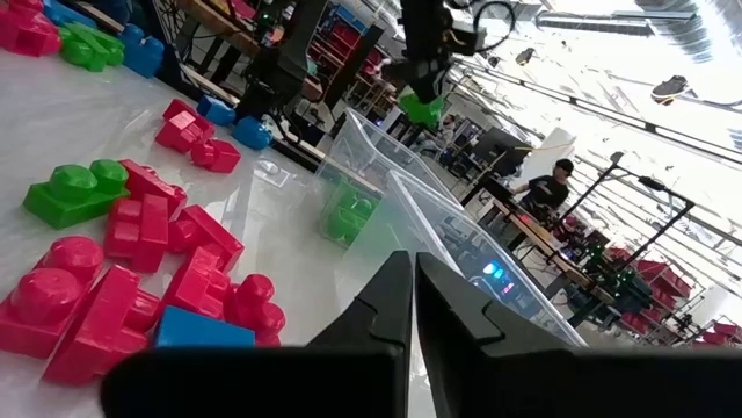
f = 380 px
Starting at the middle of the photo, does the path to the red studded block @ column 39, row 307 head away from or towards the right border?
a. away from
b. towards
-> a
Ranked by vertical place in the image, with rank 1 nearest the top edge, which of the blue block @ column 143, row 48 or the green brick @ column 71, row 199 has the lower-numbered rank?
a. the green brick
b. the blue block
-> b
If a radar at the camera scanned the scene, which of the blue block @ column 143, row 48 or the green brick @ column 71, row 199 would give the shorter echo delay?
a. the green brick
b. the blue block
-> a
